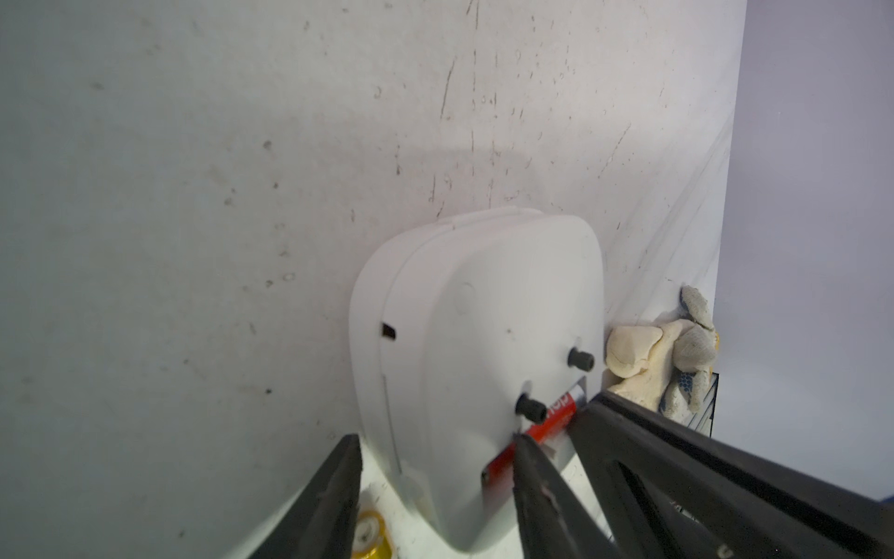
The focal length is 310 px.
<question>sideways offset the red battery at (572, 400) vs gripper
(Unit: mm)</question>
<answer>right by 49</answer>
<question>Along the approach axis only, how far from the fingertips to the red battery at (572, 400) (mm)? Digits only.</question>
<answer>21</answer>
